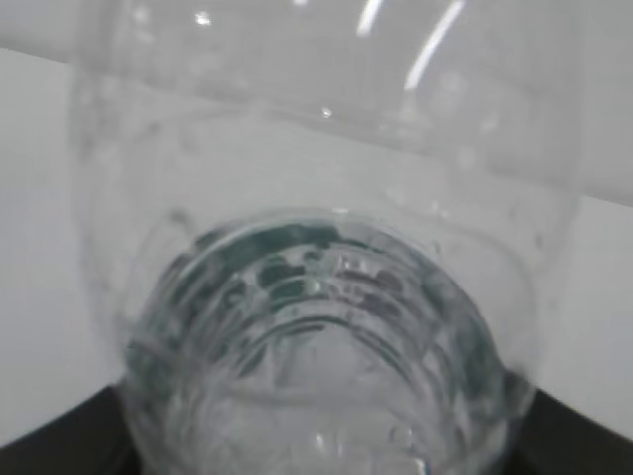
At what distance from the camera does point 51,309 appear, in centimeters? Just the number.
24.0
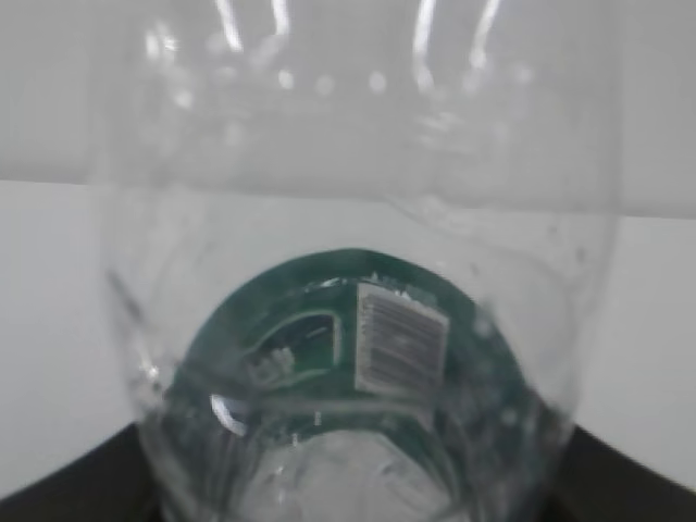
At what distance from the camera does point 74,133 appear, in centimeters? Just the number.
34.9
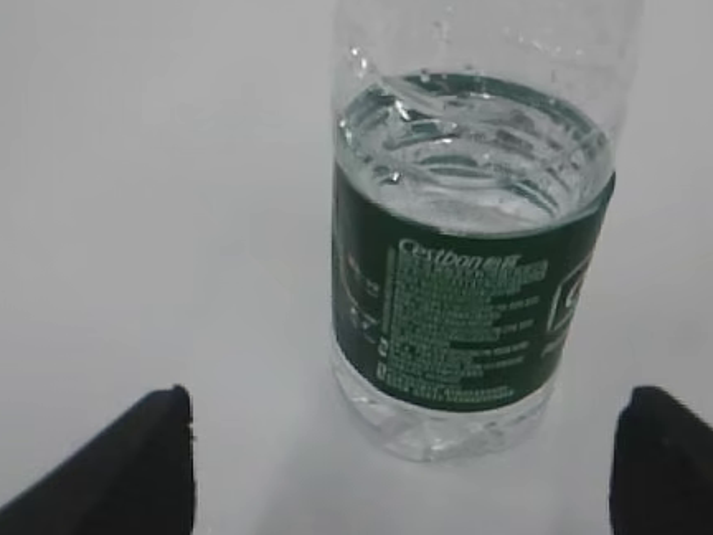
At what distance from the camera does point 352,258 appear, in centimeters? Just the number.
17.2
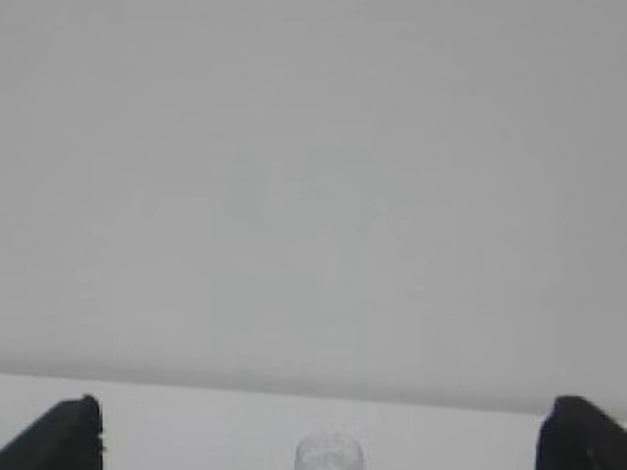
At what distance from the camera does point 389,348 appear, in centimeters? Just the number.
62.3
